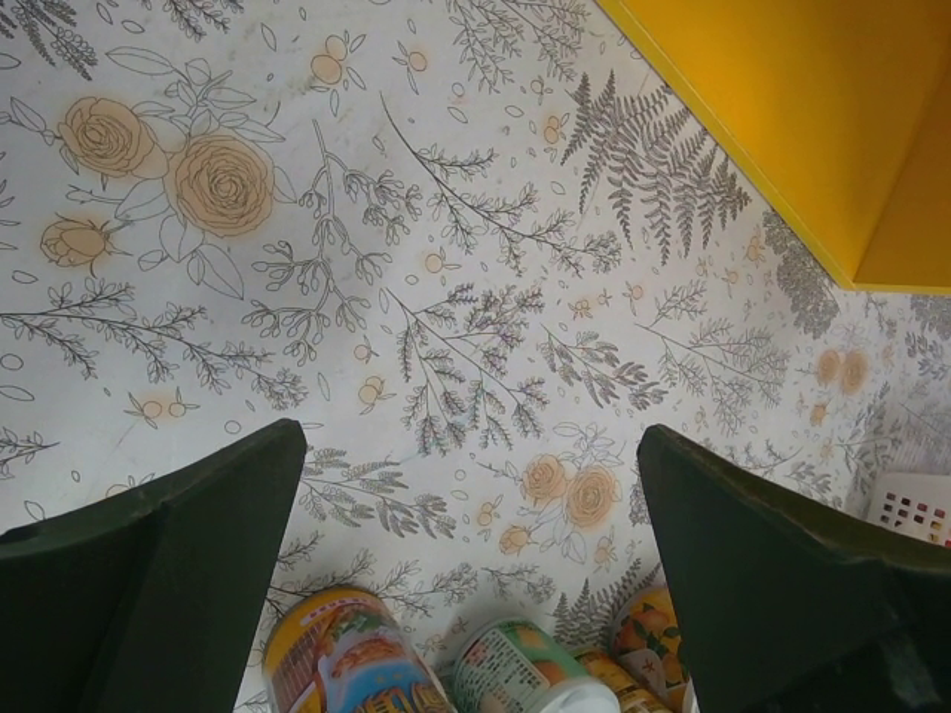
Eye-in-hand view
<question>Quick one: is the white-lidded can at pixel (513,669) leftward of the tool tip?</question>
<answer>No</answer>
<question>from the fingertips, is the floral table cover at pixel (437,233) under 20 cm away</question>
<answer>Yes</answer>
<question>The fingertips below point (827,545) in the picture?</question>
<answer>No</answer>
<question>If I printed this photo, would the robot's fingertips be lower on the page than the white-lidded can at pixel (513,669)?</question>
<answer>No</answer>
